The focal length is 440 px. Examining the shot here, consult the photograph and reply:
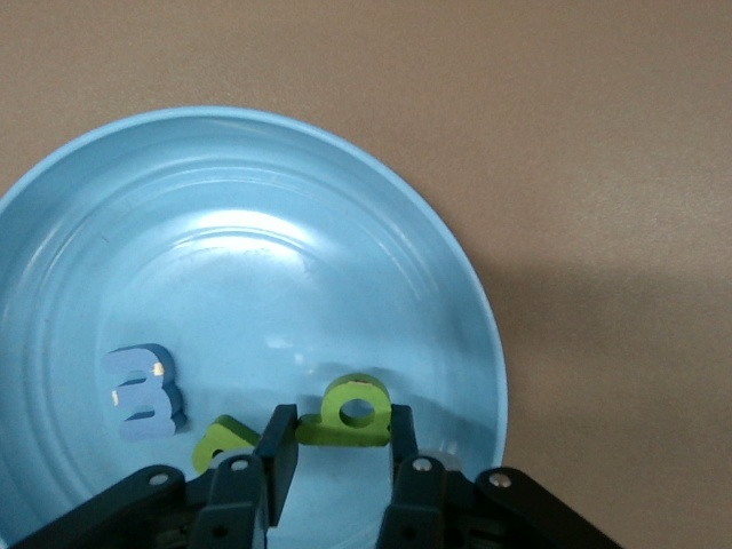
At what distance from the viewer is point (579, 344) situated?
0.556 ft

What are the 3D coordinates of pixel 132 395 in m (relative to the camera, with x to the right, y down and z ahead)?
(-0.092, 0.045, 0.170)

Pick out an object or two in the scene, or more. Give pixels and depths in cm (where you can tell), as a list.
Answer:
- blue plate (378, 228): 15.7 cm
- green letter (349, 413)

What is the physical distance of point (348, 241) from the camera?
16.3cm

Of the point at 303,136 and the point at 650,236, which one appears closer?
the point at 303,136

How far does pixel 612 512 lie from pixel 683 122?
0.15 m

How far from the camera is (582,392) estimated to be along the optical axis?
0.17m

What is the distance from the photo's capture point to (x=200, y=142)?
0.15 m

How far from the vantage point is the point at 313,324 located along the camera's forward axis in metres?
0.17

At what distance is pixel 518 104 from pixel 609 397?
0.12 metres

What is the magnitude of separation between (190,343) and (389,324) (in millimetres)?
78

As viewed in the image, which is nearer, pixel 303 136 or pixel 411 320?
pixel 303 136

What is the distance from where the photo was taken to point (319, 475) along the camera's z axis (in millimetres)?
176

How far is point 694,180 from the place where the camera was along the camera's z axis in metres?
0.16

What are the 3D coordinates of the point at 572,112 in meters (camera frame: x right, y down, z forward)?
(0.074, -0.061, 0.161)

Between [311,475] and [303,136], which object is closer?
[303,136]

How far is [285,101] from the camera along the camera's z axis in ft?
0.55

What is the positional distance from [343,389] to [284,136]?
8.5cm
